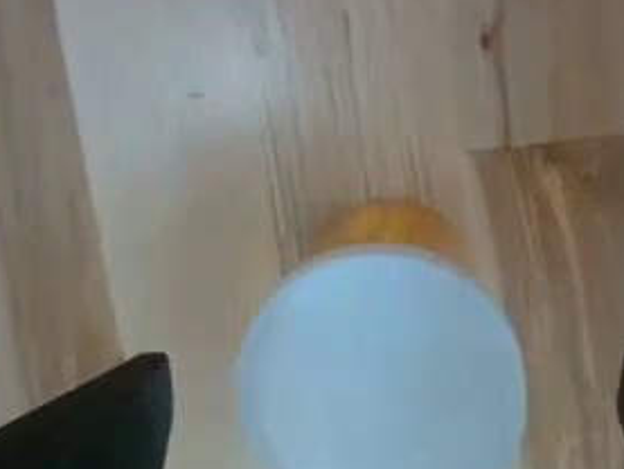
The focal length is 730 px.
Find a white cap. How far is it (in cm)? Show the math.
Pixel: (379, 366)
Opposite edges: (237, 386), (523, 386)
Apparent size = 523 − 237 = 286 px
True size ≈ 4.3 cm
Distance from the camera = focal length × true size ÷ apparent size = 730 × 4.3 ÷ 286 = 11.0 cm
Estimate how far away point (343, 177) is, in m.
0.169
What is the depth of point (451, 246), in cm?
16.4
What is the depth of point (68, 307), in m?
0.183
